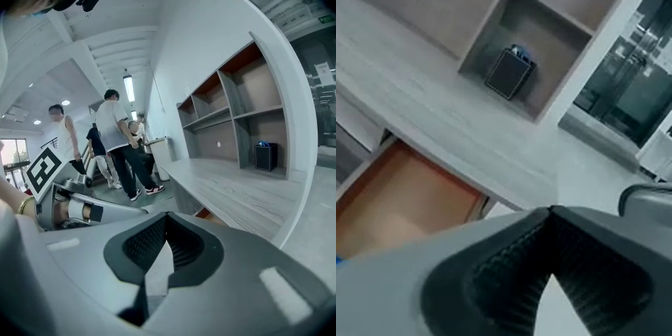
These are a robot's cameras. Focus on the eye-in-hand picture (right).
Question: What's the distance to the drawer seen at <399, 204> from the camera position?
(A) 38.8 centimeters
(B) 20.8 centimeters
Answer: (A) 38.8 centimeters

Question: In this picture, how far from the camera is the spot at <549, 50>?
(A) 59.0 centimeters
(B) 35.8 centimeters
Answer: (A) 59.0 centimeters

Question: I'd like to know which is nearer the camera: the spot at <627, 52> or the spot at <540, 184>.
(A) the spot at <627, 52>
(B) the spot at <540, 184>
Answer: (B) the spot at <540, 184>

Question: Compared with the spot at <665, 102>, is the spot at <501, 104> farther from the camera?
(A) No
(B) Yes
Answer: (A) No

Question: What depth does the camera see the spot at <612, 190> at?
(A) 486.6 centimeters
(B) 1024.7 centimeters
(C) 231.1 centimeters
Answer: (C) 231.1 centimeters

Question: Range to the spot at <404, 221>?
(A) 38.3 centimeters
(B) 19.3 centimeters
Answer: (A) 38.3 centimeters

